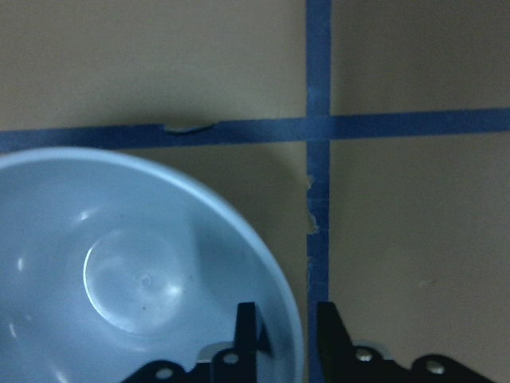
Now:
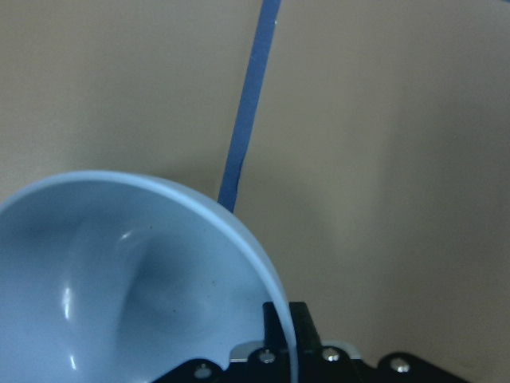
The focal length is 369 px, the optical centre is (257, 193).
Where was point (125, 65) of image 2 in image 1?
out of view
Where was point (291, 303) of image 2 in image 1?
on the gripper
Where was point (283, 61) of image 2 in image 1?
out of view
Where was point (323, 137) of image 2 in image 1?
out of view
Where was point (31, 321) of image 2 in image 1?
out of view
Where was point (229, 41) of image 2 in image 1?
out of view
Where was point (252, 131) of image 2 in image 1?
out of view
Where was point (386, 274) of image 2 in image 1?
out of view
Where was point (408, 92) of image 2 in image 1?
out of view
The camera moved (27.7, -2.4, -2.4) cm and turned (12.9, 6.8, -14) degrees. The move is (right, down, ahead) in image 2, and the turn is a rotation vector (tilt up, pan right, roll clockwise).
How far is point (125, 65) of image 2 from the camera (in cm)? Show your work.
Same point in image 1: out of view, so can't triangulate
Estimated depth ≈ 20.0 cm
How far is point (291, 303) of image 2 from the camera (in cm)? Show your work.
Same point in image 1: it moves with the camera, so can't triangulate
Estimated depth ≈ 15.7 cm
